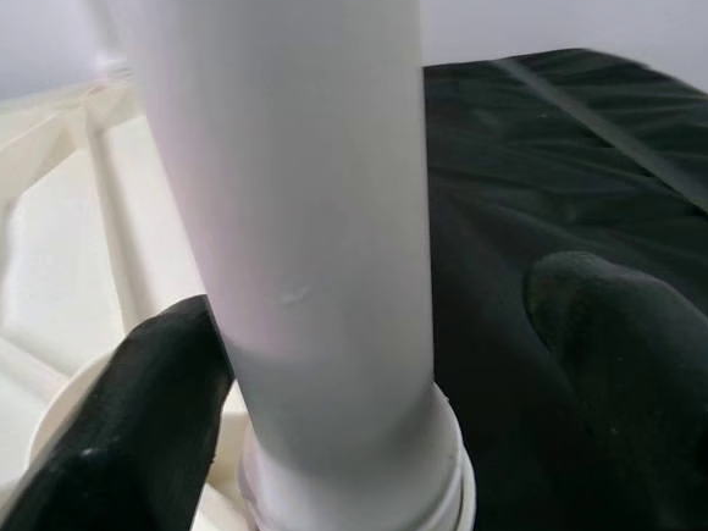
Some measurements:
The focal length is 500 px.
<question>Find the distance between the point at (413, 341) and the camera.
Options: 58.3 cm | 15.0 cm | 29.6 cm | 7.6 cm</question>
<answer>7.6 cm</answer>
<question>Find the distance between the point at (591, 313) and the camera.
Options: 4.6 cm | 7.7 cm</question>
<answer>7.7 cm</answer>
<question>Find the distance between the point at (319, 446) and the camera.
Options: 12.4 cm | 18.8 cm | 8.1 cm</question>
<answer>8.1 cm</answer>
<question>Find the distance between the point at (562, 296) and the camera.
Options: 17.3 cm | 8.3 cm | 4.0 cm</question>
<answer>8.3 cm</answer>
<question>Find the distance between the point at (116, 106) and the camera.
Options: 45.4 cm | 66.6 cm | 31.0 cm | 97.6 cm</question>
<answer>45.4 cm</answer>
